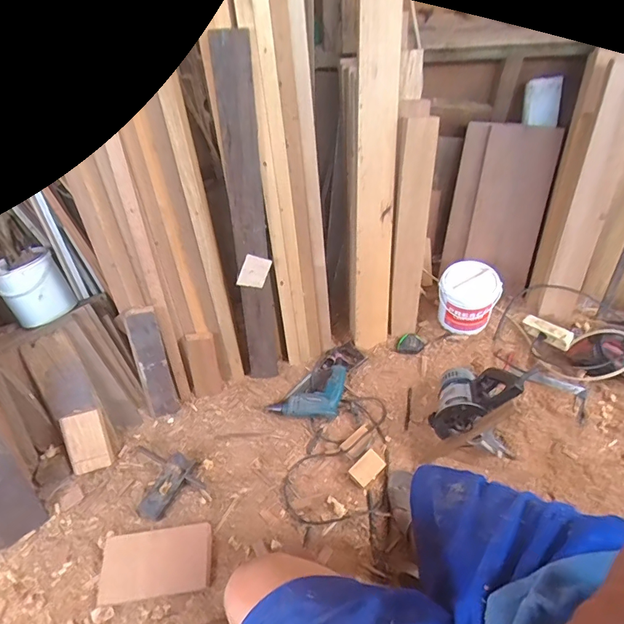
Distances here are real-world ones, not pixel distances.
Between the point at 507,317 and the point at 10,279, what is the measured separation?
61.94 inches

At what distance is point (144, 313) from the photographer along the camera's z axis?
1.182 meters

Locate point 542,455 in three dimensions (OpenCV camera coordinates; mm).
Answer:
(661, 412, 1253)

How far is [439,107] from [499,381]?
902 millimetres

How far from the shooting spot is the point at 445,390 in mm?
1264

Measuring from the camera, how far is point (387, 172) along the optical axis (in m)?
1.172

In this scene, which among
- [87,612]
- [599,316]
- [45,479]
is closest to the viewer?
[87,612]

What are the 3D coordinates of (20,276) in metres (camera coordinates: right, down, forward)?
(-0.834, -0.101, 1.249)

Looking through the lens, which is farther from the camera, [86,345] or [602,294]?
[602,294]

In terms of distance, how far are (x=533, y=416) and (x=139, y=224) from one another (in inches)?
48.54

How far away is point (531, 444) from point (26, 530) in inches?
54.64

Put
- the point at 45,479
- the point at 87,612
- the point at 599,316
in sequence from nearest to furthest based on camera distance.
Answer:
1. the point at 87,612
2. the point at 45,479
3. the point at 599,316

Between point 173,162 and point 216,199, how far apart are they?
0.499 metres

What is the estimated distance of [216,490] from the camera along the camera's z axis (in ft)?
4.052

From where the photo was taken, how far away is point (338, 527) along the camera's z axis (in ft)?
3.783

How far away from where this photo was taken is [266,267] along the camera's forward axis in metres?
1.210

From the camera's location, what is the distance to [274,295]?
1293mm

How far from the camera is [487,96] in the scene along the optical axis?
4.181ft

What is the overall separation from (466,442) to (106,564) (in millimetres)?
979

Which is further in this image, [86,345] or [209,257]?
[86,345]

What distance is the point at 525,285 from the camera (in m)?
1.503

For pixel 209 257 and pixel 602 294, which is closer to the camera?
pixel 209 257

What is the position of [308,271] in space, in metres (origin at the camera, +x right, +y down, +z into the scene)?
(-0.012, -0.118, 1.277)
